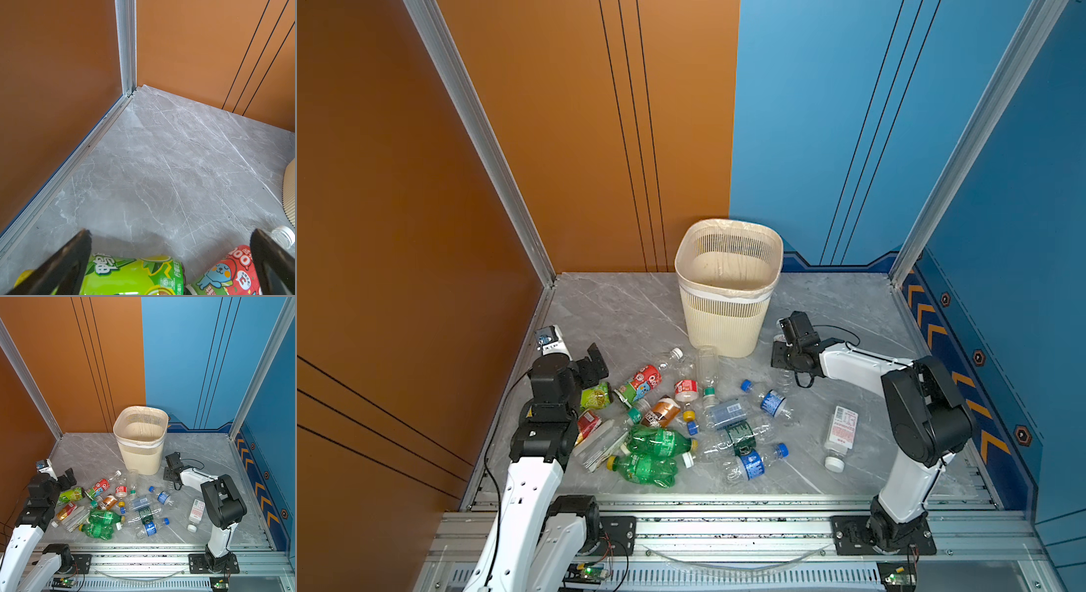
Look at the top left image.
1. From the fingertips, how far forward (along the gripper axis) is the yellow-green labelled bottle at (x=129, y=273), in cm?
5.7 cm.
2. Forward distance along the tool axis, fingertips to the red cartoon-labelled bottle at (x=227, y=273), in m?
0.067 m.
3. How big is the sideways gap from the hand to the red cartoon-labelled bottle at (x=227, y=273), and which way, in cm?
Right: 7.8 cm.
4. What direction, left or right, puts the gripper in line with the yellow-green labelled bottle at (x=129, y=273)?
Left.
